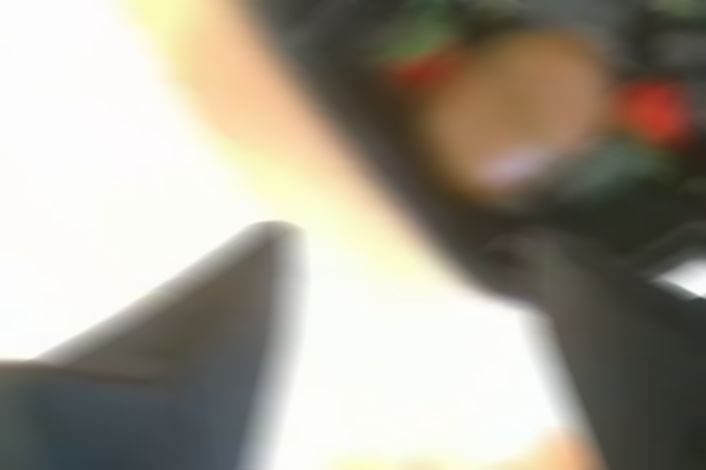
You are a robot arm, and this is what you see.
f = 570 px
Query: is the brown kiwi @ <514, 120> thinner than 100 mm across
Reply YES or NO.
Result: YES
